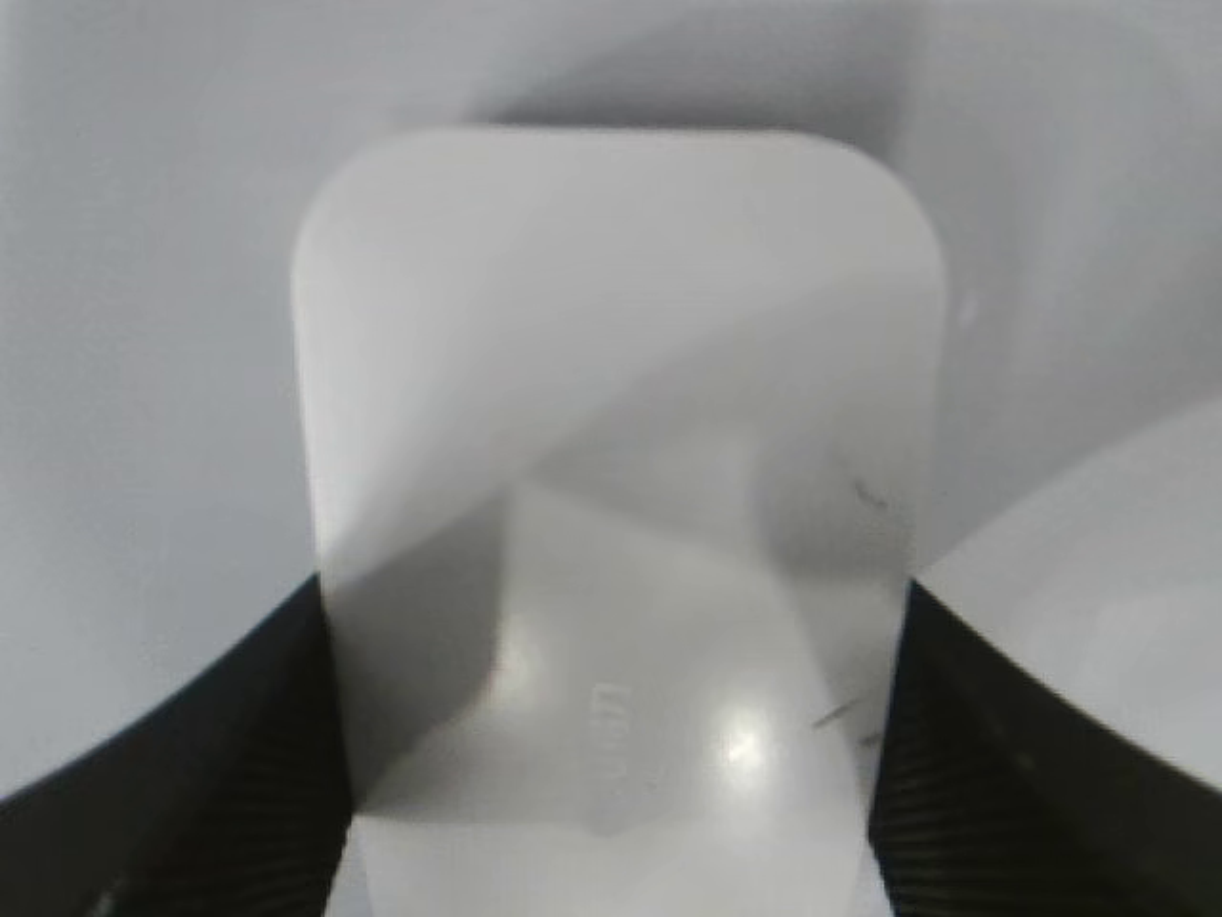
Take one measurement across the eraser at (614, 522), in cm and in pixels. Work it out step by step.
Actual size: about 5.9 cm
Endpoints: (316, 522), (911, 522)
Apparent size = 911 - 316 = 595 px
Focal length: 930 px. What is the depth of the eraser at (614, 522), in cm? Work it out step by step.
Depth = focal length * actual size / apparent size = 930 * 5.9 / 595 = 9.2 cm
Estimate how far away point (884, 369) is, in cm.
8.6
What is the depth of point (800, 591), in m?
0.094
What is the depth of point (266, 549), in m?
0.129
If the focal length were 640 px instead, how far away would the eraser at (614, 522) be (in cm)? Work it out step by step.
Depth = focal length * actual size / apparent size = 640 * 5.9 / 595 = 6.3 cm
